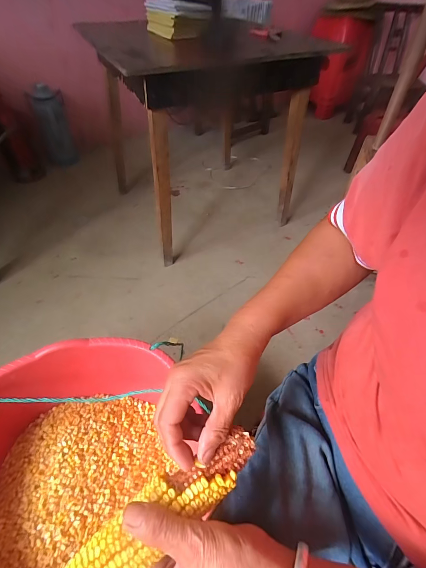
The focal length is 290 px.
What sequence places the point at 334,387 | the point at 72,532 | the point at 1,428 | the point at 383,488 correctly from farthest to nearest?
the point at 1,428
the point at 72,532
the point at 334,387
the point at 383,488

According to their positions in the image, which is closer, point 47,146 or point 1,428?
point 1,428

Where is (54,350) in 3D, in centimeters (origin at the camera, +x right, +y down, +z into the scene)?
(-31.5, 13.3, 57.1)

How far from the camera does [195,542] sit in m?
0.215

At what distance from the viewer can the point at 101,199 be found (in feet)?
4.594

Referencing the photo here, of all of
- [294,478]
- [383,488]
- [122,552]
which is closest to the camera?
[122,552]

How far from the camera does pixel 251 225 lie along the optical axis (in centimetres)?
135.5

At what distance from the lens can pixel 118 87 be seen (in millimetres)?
928

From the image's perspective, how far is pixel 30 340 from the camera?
895mm

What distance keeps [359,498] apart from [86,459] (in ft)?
1.723

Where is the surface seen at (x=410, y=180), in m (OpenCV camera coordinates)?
(0.146, -0.077, 0.213)

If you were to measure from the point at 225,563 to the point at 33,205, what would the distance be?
1577mm

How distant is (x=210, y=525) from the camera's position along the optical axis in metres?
0.228

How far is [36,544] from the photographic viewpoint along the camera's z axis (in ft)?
1.625

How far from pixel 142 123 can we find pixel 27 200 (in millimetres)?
698

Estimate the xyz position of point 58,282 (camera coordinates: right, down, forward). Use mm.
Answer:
(-572, -5, 1060)

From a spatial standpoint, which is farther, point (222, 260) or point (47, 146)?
point (47, 146)

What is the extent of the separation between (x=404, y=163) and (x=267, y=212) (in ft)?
4.106

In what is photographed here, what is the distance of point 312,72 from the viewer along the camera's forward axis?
2.880 feet

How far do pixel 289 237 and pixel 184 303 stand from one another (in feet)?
1.987

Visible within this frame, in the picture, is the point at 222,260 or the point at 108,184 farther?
the point at 108,184

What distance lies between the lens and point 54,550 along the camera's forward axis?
494 mm

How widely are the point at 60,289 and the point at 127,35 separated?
0.806 meters
